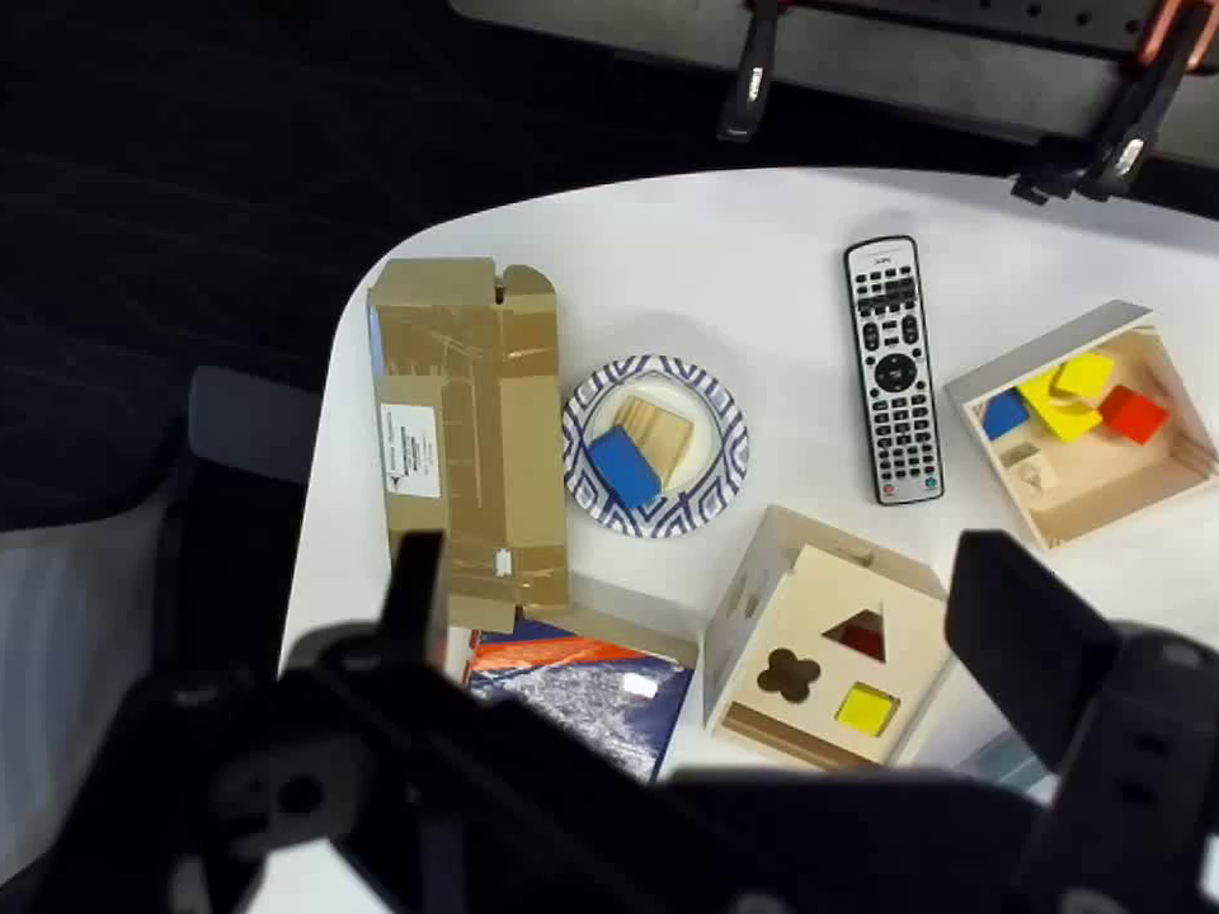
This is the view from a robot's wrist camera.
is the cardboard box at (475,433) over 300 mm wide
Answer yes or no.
No
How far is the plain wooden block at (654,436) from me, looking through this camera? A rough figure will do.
75 cm
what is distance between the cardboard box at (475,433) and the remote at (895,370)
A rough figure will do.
32 cm
